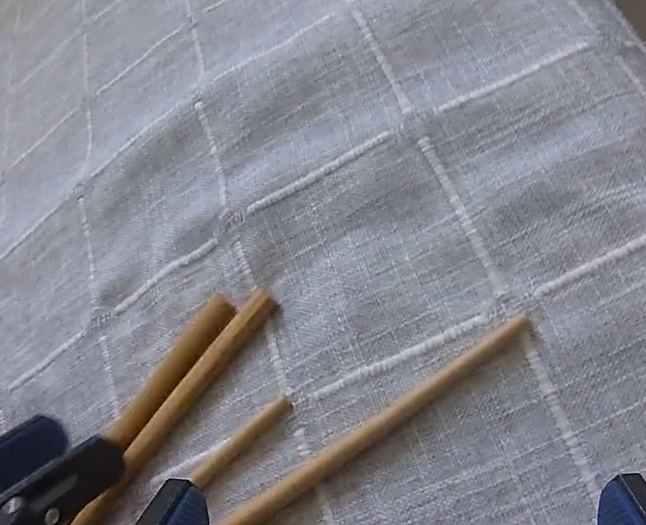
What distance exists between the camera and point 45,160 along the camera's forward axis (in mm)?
294

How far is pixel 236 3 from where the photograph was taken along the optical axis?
0.27m

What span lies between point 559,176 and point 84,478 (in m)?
0.17

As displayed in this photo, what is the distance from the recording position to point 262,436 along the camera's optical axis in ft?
0.59

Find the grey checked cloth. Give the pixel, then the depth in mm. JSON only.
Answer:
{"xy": [421, 104], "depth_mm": 196}

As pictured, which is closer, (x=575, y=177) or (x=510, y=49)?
(x=575, y=177)

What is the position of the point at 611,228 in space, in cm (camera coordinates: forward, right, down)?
(15.5, 7.8, -1.0)

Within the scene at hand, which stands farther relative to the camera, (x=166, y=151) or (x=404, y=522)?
(x=166, y=151)

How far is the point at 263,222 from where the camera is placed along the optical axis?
20.7cm

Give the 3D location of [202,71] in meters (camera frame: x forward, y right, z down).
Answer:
(0.259, -0.054, -0.083)

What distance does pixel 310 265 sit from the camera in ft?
0.64

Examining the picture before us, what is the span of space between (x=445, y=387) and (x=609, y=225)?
2.49 inches

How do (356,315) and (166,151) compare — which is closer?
(356,315)

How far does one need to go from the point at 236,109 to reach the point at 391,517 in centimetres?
15.5

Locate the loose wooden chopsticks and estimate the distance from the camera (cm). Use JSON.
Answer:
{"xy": [371, 431], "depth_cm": 16.4}

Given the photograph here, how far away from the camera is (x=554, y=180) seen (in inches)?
6.55

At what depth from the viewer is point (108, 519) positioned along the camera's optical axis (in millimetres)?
196

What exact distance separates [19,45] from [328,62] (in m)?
0.27

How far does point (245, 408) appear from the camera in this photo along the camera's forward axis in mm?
187
